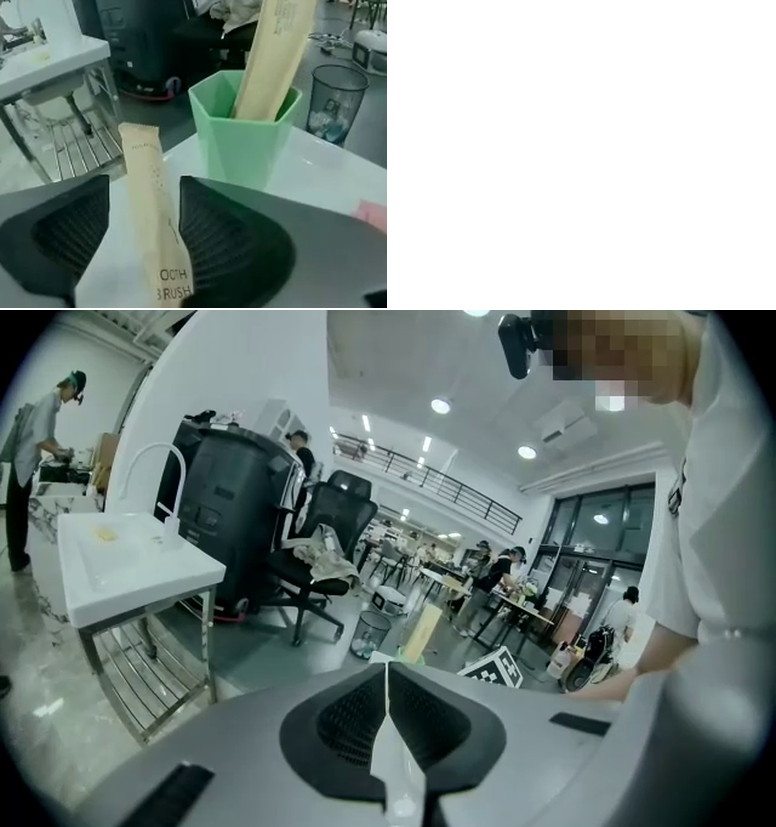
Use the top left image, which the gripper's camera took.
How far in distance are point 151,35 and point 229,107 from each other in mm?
974

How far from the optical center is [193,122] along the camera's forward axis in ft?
3.419

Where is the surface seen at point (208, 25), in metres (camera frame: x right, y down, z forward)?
(0.106, -0.627, 0.837)

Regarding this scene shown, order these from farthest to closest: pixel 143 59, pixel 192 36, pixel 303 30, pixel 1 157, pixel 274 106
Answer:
pixel 1 157 → pixel 143 59 → pixel 192 36 → pixel 274 106 → pixel 303 30

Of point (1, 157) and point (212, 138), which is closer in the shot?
point (212, 138)

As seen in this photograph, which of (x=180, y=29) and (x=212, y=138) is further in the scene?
(x=180, y=29)

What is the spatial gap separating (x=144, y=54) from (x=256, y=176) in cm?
104.3

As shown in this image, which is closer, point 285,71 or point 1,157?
point 285,71

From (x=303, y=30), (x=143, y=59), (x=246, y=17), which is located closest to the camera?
(x=303, y=30)

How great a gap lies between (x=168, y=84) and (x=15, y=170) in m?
1.439

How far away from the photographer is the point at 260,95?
0.431ft

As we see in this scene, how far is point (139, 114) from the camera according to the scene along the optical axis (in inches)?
44.41

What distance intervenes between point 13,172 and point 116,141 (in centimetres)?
104.1

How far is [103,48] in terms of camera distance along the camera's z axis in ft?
1.871

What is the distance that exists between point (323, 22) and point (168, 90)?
8.681 feet

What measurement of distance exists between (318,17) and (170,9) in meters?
2.890

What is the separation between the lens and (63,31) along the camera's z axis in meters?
0.973

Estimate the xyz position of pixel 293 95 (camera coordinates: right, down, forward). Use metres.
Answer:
(0.067, -0.034, 0.123)

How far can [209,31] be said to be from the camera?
77.8 cm

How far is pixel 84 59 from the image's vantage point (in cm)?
54.8

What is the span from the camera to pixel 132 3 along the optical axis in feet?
2.494

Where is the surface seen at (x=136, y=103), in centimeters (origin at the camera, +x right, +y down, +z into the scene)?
(-36.7, -32.2, 121.3)

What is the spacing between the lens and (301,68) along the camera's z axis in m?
1.340
